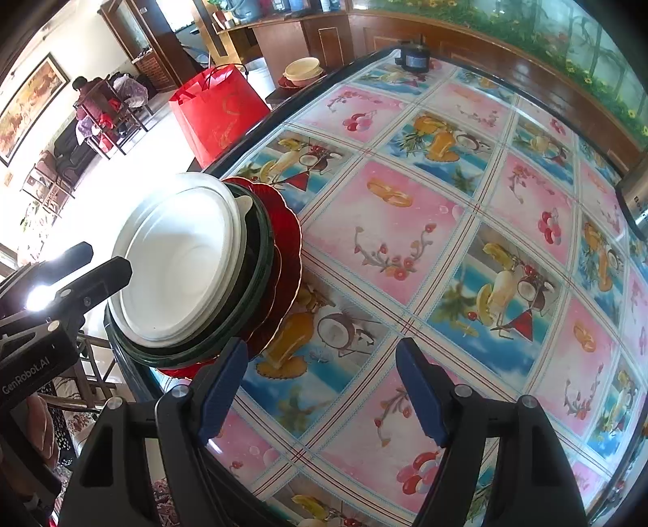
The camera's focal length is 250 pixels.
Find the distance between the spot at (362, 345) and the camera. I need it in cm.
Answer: approximately 20.1 cm
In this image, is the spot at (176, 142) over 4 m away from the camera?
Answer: no
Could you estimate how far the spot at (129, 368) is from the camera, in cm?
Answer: approximately 22.3 cm
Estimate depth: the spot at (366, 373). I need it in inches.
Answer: approximately 7.6 in
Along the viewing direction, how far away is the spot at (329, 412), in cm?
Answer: approximately 18.5 cm
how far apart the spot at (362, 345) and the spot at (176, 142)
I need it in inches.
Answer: approximately 89.8 in
